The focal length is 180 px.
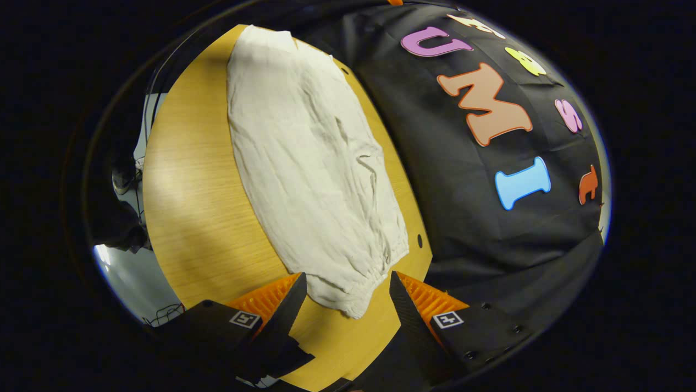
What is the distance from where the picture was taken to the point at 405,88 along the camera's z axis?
26.84 inches

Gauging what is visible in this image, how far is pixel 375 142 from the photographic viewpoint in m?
0.501

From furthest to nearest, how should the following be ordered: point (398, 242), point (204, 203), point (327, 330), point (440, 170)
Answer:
point (440, 170)
point (398, 242)
point (327, 330)
point (204, 203)

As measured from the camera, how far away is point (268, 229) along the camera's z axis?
16.5 cm

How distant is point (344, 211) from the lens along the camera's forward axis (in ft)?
0.854

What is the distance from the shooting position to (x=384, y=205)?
0.409 meters

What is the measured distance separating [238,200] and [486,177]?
0.723 meters

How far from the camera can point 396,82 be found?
69.5cm

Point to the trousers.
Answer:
[310, 169]

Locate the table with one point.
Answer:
[194,185]

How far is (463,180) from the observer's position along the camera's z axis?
564 millimetres

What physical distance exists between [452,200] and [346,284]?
581 millimetres

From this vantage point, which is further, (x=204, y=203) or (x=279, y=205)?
(x=279, y=205)

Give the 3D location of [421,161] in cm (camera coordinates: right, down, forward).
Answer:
(29.9, -16.0, 65.7)

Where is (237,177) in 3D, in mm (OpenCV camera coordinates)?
(-116, -23, 158)

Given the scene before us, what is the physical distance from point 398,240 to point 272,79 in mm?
462

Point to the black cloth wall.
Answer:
(464, 180)

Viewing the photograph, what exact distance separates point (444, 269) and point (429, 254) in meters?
0.135

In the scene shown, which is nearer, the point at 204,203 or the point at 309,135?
the point at 204,203

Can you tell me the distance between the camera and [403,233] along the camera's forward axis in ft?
1.372
